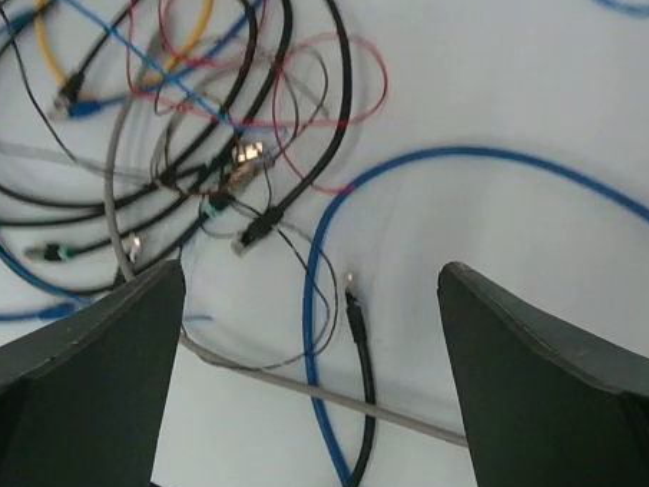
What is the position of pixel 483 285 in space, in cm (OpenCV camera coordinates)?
(3.4, 0.9, 12.2)

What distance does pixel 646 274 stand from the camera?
309 mm

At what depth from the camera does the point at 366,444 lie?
33.5cm

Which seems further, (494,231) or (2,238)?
(2,238)

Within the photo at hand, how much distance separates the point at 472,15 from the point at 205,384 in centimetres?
29.9

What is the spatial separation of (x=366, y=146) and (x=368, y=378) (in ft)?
0.479

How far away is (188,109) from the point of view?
407 millimetres

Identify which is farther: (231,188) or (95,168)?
(95,168)

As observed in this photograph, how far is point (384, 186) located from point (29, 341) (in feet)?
0.936

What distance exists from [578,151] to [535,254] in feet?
0.217

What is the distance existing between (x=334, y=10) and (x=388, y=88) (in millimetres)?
69

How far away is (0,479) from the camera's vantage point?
65 millimetres

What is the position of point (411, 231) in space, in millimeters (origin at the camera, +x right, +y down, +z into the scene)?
(54, -8, 350)

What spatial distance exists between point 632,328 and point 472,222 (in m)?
0.103

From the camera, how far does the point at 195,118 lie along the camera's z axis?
15.88 inches

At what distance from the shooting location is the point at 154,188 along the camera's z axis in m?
0.396

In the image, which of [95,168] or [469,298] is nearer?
[469,298]

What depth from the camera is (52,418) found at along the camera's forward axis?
0.077 m

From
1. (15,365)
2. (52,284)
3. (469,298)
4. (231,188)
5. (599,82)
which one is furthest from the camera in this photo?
(52,284)

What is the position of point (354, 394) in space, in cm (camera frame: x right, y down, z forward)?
(1.8, 9.1, 34.7)

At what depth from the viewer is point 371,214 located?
0.358m

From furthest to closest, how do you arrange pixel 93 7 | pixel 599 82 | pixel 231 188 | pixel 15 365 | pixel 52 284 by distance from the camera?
pixel 93 7
pixel 52 284
pixel 231 188
pixel 599 82
pixel 15 365

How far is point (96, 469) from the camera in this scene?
0.306 feet
